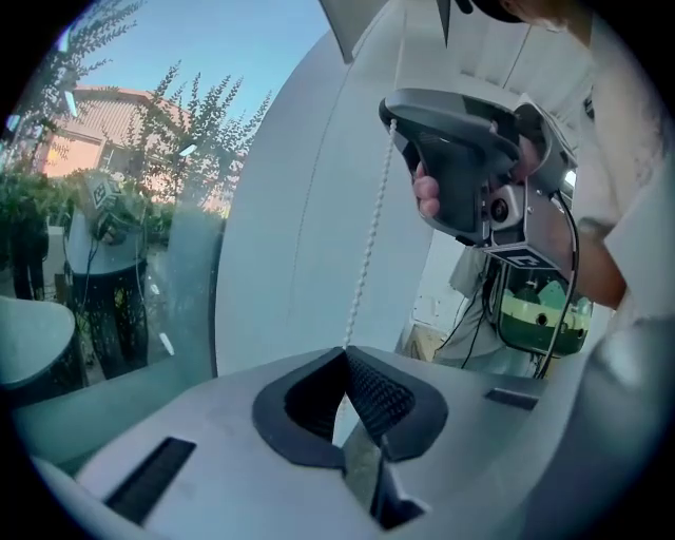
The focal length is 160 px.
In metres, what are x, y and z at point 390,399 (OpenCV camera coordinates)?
(0.024, 0.060, 0.059)

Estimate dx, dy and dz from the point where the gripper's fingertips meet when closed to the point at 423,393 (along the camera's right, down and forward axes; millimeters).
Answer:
(24, -6, -63)

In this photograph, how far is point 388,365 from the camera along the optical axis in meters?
0.07

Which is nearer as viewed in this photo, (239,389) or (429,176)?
(239,389)

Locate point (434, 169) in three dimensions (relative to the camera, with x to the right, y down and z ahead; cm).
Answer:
(8.2, -8.7, 11.3)

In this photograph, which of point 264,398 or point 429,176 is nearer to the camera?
point 264,398

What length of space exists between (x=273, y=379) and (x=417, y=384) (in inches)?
2.43

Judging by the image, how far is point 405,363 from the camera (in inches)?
2.86

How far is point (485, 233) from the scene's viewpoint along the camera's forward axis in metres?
0.11

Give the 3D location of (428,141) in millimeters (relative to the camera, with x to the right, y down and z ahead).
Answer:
(76, -108, 103)

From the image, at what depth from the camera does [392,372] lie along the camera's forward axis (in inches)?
2.56

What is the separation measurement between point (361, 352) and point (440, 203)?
137 millimetres

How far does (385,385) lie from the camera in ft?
0.21

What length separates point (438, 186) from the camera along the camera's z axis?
116 mm

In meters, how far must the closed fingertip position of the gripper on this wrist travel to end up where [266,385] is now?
0.07

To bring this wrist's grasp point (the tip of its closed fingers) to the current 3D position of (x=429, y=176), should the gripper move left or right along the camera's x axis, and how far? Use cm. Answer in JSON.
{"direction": "right", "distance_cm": 7.0}

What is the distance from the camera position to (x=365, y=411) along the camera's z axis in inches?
3.00

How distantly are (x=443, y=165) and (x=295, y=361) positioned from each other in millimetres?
186

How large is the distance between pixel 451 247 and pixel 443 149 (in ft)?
8.76

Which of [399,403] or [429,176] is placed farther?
[429,176]

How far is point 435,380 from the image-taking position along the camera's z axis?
54 mm

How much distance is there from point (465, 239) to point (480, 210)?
0.03 meters

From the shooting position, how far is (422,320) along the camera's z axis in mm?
2028

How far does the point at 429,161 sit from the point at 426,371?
0.505ft
